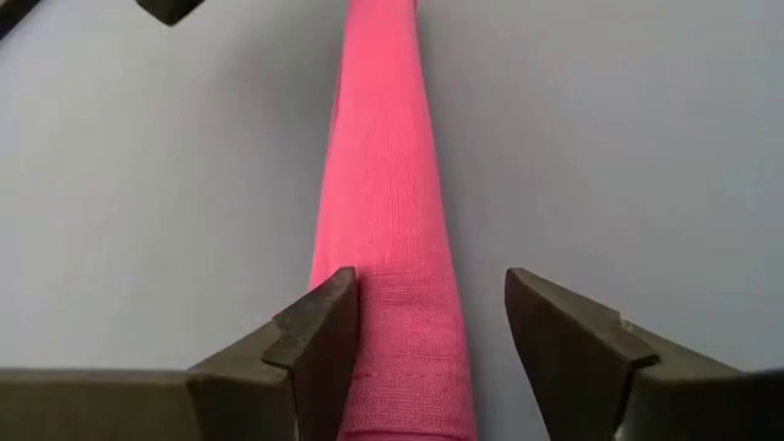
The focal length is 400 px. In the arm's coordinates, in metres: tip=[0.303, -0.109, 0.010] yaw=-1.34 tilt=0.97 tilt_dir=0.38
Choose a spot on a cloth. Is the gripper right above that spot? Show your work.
Cloth: pixel (380, 227)
Spot straight below the gripper: (433, 296)
Error right in the image ≈ -0.014 m
Error up in the image ≈ 0.023 m
Image right, in the arm's axes = (cos(yaw), sin(yaw)) = (cos(-1.34), sin(-1.34)) = (0.229, -0.973)
Image up, in the arm's axes = (-sin(yaw), cos(yaw)) = (0.973, 0.229)
Move = error right × image right + error up × image up = -0.014 × (0.229, -0.973) + 0.023 × (0.973, 0.229) = (0.019, 0.019) m
New position = tip + move = (0.303, -0.109) + (0.019, 0.019) = (0.322, -0.090) m
Length of the move = √(0.019² + 0.019²) = 0.027 m
Lined up (within 0.02 m)? 0.027 ≥ 0.02, so no
